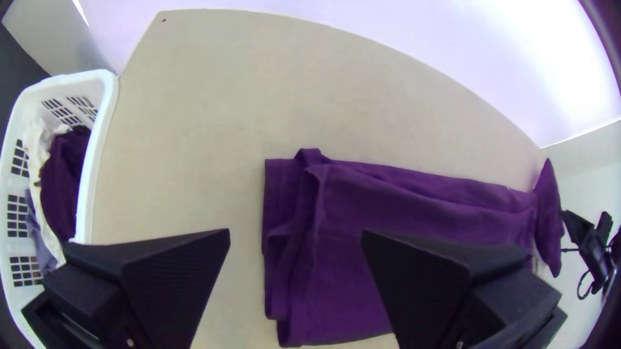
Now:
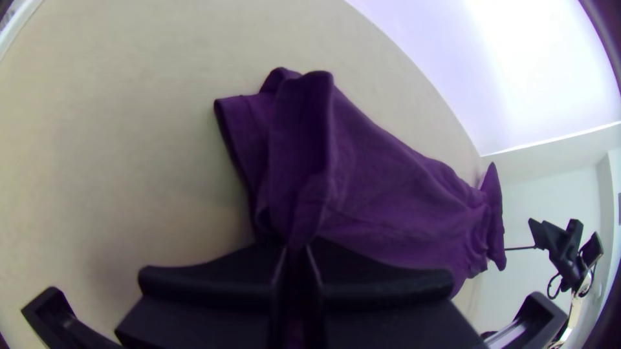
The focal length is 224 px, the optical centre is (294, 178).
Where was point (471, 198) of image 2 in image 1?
[513, 204]
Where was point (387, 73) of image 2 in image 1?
[404, 101]
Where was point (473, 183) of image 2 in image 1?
[526, 182]
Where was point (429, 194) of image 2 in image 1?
[435, 212]
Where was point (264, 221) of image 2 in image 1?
[280, 237]
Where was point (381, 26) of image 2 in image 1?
[402, 47]
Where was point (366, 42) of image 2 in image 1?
[380, 77]
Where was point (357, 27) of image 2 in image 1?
[370, 64]
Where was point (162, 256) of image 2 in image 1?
[230, 254]
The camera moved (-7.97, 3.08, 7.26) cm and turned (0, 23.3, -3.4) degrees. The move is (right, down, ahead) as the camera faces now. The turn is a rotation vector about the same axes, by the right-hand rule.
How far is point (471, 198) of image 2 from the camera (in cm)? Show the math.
Match in image 1: (513, 204)
Lens distortion: too large to triangulate
Estimated depth ≈ 32.7 cm
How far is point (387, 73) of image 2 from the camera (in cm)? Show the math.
Match in image 1: (404, 101)
Lens distortion: too large to triangulate
Estimated depth ≈ 24.5 cm
